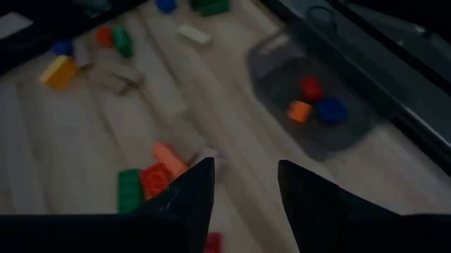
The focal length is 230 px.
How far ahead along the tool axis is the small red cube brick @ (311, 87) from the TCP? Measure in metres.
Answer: 0.261 metres
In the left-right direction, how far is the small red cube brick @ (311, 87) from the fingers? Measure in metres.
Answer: right: 0.119 metres
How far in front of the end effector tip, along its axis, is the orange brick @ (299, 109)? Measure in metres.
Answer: 0.233 metres
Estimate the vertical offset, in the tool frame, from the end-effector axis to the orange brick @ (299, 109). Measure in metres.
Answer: down: 0.039 metres
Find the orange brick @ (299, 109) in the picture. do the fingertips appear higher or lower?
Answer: lower
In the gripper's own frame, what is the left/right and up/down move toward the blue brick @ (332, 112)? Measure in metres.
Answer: right: 0.148 metres; down: 0.043 metres
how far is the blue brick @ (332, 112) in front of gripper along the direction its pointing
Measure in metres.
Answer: 0.236 metres
